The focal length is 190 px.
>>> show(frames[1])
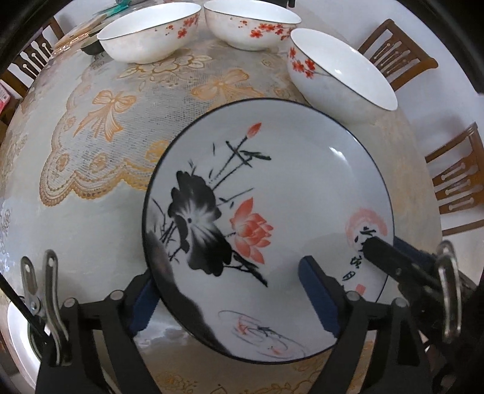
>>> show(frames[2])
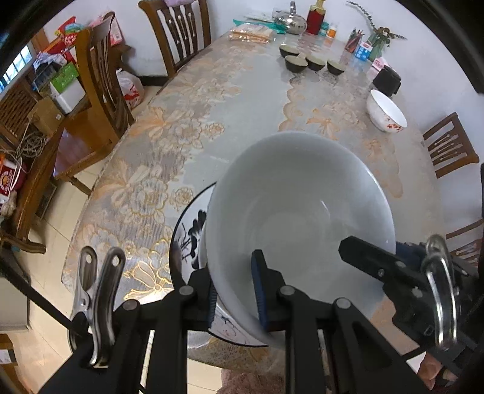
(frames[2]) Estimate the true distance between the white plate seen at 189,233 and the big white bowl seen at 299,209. roughly 10.8 cm
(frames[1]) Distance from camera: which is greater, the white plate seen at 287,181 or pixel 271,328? the white plate seen at 287,181
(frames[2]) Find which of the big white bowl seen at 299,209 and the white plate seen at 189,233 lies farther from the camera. the white plate
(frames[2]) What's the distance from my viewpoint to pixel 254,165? roughly 11.0 cm
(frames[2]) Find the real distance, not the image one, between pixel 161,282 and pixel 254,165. roughly 17.8 cm
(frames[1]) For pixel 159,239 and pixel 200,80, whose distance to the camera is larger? pixel 200,80
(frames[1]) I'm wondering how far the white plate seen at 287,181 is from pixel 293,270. roughly 6.4 cm
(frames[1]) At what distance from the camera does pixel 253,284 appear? roughly 11.2 cm
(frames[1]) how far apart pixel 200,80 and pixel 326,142 roughly 13.8 cm
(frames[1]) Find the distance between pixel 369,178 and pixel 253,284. roughly 12.4 cm
